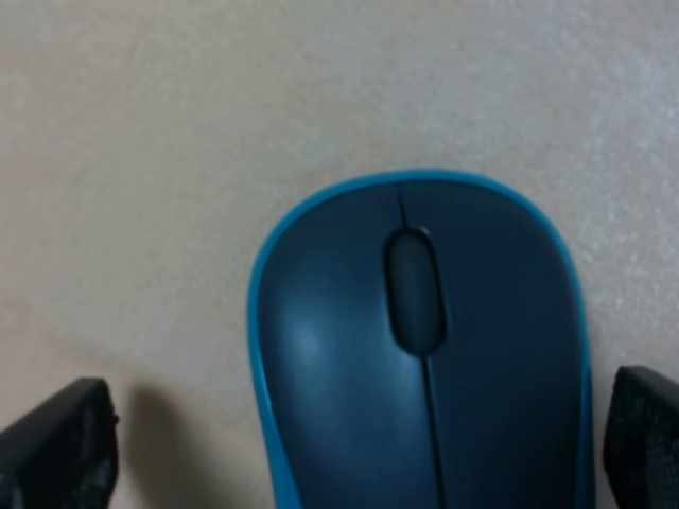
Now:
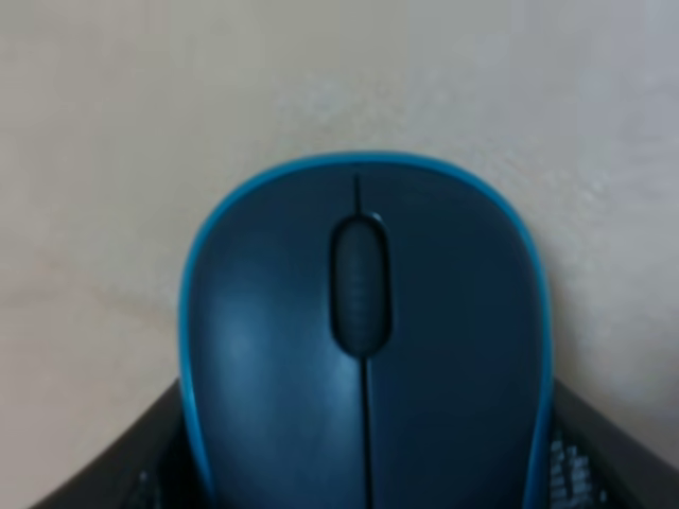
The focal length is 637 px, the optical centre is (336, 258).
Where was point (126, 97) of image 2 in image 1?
[88, 123]
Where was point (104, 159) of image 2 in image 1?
[59, 190]
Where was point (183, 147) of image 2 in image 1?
[148, 181]
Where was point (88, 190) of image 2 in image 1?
[39, 224]
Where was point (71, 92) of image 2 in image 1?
[26, 115]
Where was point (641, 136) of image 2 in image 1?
[644, 191]
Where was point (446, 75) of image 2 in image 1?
[440, 117]
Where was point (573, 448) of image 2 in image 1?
on the gripper
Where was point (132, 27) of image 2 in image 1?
[98, 47]
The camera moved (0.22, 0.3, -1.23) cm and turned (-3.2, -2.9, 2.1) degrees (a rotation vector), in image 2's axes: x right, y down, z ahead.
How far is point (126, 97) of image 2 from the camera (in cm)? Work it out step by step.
Match in image 1: (88, 123)
Lens distortion: small
With the camera's turn undone = (88, 123) rotated by (3.2, 2.9, -2.1) degrees = (116, 97)
Disparity in x = 116 - 126 = -10 px
Pixels from centre = 116 - 336 = -220 px
Depth = (focal length × move right - pixels from centre × move ahead) / disparity = (637 × 0.22 - (-220) × (-1.23)) / (-10) = (140.14 - 270.6) / (-10) = -130.46 / (-10) = 13.0 cm
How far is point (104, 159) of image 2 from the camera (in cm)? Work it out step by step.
Match in image 1: (59, 190)
Lens distortion: small
With the camera's turn undone = (59, 190) rotated by (3.2, 2.9, -2.1) degrees = (92, 165)
Disparity in x = 92 - 104 = -12 px
Pixels from centre = 92 - 336 = -244 px
Depth = (focal length × move right - pixels from centre × move ahead) / disparity = (637 × 0.22 - (-244) × (-1.23)) / (-12) = (140.14 - 300.12) / (-12) = -159.98 / (-12) = 13.3 cm
